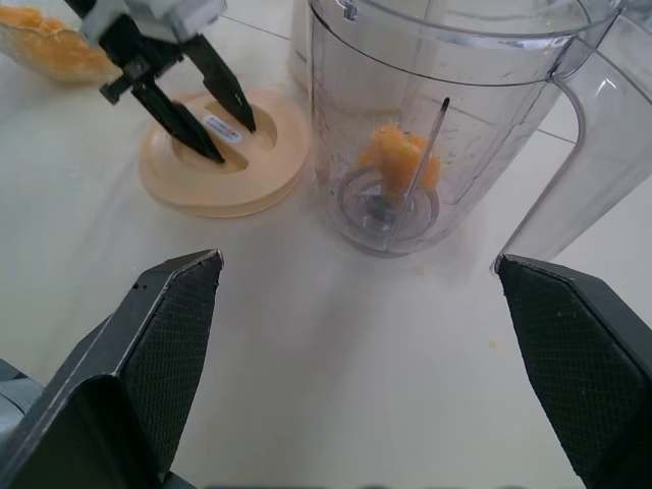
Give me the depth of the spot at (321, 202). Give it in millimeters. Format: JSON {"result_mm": 296}
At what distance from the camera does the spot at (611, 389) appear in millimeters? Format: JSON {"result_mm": 61}
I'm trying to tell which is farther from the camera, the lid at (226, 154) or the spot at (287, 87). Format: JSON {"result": "spot at (287, 87)"}
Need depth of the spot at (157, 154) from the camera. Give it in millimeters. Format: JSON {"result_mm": 299}
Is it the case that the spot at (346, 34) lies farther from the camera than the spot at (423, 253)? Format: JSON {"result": false}
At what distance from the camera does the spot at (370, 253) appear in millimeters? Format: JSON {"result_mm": 279}
